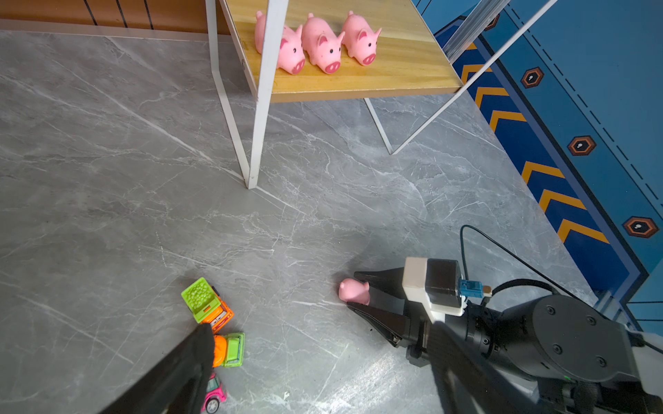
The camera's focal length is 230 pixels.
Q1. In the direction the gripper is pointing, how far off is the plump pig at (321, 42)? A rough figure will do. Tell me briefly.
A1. 185 mm or so.

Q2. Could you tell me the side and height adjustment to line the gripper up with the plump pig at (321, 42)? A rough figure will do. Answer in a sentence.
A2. Slide 1 mm to the right and 115 mm up.

